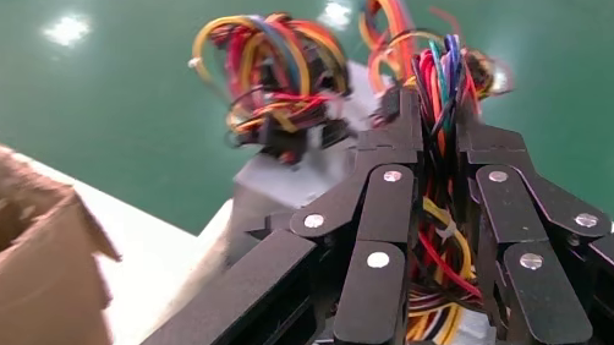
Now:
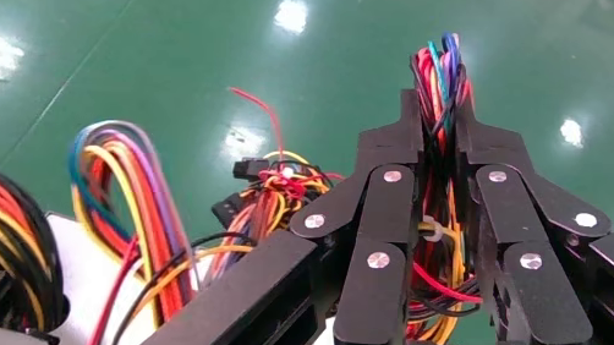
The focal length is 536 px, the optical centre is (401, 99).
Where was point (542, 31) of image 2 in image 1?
out of view
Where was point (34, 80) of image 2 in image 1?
hidden
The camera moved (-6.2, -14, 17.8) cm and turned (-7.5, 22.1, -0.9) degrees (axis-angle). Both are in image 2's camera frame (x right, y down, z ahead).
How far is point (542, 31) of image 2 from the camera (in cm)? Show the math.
Match in image 1: out of view, so can't triangulate
Depth ≈ 304.8 cm
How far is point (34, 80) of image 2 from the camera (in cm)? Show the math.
Match in image 1: hidden, so can't triangulate
Depth ≈ 133.2 cm
